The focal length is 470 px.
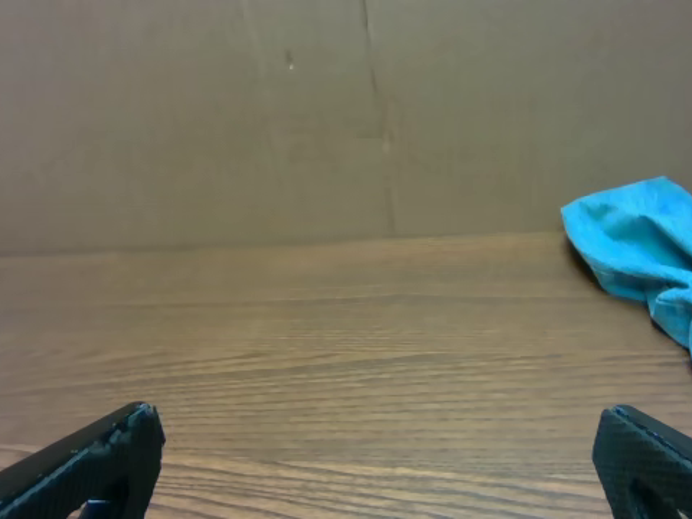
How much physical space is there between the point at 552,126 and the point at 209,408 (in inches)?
18.47

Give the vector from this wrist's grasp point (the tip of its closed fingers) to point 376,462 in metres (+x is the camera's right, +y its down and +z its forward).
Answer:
(0.015, 0.101, 0.218)

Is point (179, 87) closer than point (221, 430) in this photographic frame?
No

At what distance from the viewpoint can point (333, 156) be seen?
608 mm

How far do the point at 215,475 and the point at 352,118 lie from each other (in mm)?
422

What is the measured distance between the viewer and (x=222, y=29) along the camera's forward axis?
1.861ft

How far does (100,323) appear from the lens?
55.6 cm

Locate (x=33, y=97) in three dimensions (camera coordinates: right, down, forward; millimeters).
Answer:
(-431, -225, 673)

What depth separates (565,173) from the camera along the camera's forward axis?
548mm

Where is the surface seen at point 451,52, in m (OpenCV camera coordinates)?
(0.120, -0.234, 0.519)

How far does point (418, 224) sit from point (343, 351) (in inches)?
9.99

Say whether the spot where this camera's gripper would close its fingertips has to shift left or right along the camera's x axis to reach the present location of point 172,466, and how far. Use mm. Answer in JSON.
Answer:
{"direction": "left", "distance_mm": 129}

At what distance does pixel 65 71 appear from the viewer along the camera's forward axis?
64.2cm

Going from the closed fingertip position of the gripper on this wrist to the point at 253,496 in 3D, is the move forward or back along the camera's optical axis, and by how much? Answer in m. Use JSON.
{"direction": "forward", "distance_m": 0.211}

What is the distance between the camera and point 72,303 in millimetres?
617

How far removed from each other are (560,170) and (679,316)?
0.821 ft

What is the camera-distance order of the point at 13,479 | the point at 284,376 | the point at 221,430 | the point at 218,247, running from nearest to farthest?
the point at 13,479, the point at 221,430, the point at 284,376, the point at 218,247

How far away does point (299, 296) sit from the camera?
536mm

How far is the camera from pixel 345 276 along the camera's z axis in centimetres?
56.6

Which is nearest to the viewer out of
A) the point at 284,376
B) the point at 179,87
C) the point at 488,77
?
the point at 284,376

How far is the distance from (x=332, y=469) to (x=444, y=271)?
282 mm

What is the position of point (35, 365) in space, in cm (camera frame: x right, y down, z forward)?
(-31.4, 10.8, 49.4)

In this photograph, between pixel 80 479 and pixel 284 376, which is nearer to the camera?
pixel 80 479

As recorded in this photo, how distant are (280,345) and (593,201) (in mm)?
364

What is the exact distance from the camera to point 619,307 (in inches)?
16.37

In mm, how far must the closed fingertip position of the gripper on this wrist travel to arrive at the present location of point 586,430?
273

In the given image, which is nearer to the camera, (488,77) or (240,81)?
(488,77)
